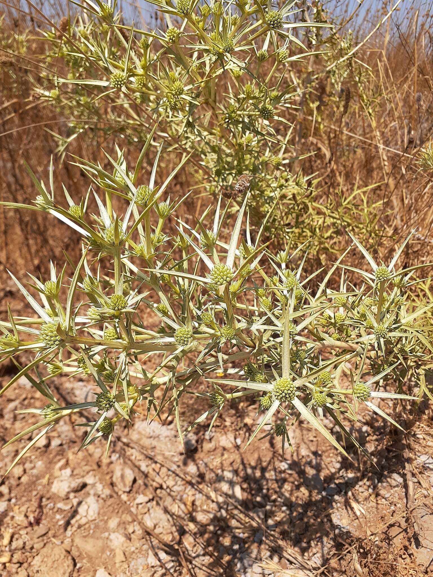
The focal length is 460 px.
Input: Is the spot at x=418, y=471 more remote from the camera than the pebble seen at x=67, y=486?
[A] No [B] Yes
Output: A
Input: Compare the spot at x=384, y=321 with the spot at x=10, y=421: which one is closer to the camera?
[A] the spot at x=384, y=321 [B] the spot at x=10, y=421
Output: A
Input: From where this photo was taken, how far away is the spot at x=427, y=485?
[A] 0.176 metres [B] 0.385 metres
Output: B
